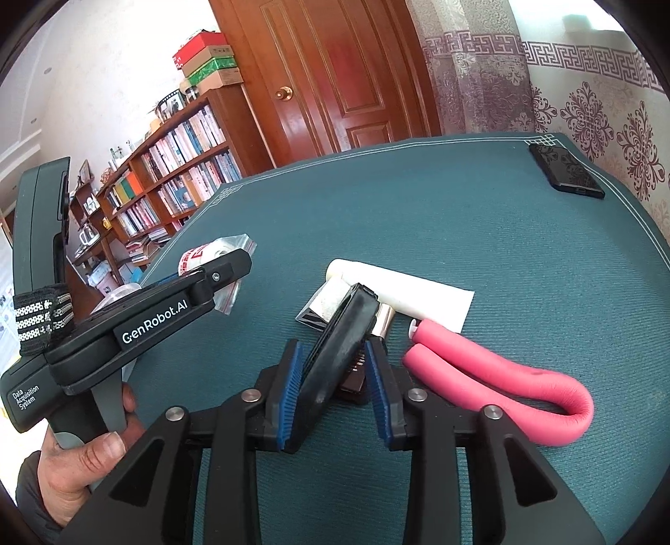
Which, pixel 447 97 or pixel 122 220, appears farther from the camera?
pixel 122 220

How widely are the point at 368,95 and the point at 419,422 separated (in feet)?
3.682

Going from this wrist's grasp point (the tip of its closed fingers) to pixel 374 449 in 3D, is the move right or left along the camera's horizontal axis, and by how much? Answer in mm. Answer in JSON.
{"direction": "right", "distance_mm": 21}

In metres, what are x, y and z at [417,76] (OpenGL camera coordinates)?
(0.341, 0.802, -0.734)

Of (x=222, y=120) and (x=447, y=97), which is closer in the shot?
(x=447, y=97)

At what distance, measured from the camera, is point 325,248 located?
0.792 feet

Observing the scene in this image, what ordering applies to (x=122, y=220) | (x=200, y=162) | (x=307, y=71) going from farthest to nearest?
(x=122, y=220) > (x=200, y=162) > (x=307, y=71)

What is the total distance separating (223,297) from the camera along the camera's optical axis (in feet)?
0.511

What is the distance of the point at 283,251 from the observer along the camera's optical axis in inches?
10.31

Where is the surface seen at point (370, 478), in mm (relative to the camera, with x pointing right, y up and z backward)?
(19, -95, -96)

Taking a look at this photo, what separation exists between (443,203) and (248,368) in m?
0.230

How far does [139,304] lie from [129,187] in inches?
79.02

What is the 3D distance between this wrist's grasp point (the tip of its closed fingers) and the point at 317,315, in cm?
3.5

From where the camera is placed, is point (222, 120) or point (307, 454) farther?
point (222, 120)

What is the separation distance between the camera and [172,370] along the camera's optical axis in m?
0.188

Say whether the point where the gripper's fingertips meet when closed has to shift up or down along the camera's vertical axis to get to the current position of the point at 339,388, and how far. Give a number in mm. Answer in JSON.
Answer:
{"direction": "down", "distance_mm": 19}

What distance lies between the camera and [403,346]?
0.144m

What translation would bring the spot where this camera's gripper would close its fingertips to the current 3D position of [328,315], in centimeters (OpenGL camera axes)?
(-0.2, 1.5, -2.8)

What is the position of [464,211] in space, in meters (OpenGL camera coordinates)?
(0.126, 0.065, -0.214)

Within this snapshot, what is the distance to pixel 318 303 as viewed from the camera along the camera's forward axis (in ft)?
0.526

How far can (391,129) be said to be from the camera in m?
0.929

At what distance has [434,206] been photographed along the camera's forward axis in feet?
0.771

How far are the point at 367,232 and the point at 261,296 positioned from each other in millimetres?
113

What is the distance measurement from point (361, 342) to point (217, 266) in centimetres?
9.2

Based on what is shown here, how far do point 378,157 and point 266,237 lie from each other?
22.9 centimetres

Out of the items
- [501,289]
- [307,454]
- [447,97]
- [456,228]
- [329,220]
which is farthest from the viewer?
[447,97]

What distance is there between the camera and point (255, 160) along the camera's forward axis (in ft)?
3.500
